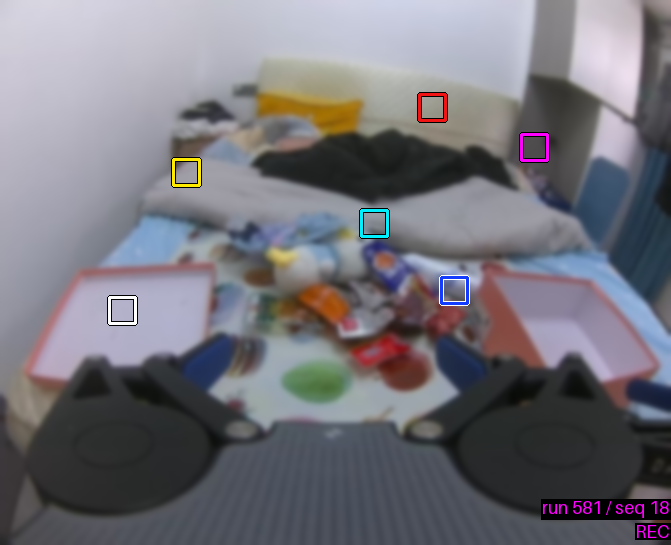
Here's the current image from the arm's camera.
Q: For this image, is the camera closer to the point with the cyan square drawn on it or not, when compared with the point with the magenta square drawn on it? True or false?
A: true
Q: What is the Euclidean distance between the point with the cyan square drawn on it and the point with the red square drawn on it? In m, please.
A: about 1.49 meters
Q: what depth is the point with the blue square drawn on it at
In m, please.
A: about 0.64 meters
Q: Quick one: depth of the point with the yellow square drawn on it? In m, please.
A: about 0.91 meters
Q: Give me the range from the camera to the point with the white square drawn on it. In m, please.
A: about 0.51 meters
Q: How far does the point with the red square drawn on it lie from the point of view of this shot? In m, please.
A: about 1.81 meters
